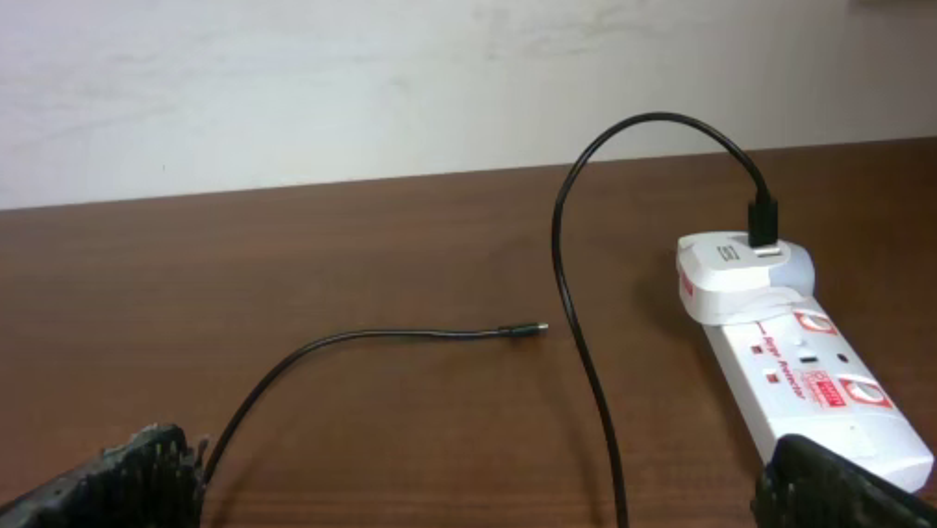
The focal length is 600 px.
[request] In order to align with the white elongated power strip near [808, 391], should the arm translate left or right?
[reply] Right, I think.
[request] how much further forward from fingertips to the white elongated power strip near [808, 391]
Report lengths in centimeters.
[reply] Approx. 16.1 centimeters.
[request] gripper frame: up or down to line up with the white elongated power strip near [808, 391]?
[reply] Shift down.
